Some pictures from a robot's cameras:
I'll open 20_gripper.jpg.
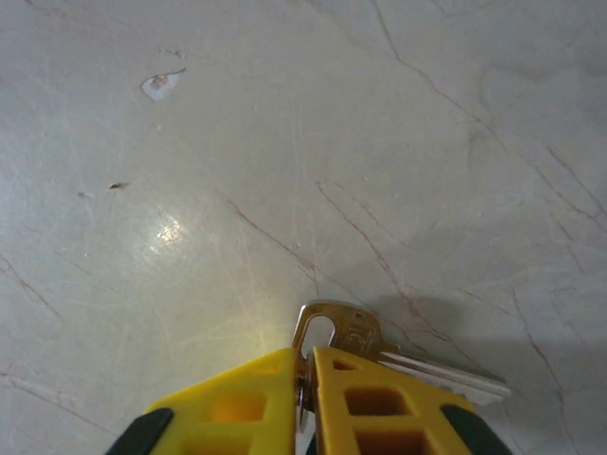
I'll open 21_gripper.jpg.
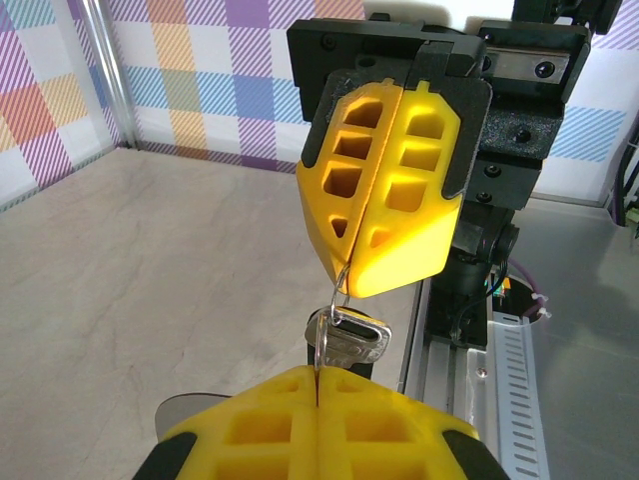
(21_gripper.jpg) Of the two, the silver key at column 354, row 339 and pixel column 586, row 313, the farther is pixel column 586, row 313.
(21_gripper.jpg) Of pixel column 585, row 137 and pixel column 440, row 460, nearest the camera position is pixel column 440, row 460.
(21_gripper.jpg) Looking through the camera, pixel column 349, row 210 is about 4.4 inches away.
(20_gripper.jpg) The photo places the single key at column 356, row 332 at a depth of 3.6 inches.
